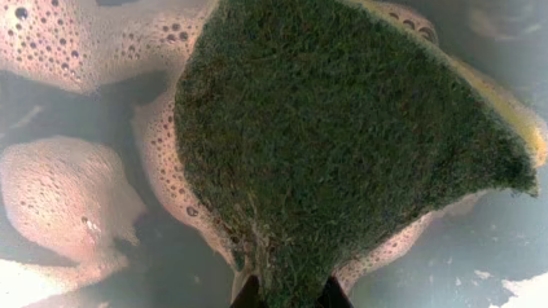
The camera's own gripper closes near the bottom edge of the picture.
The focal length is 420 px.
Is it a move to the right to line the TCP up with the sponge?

Yep

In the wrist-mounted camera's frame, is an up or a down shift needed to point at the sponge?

up

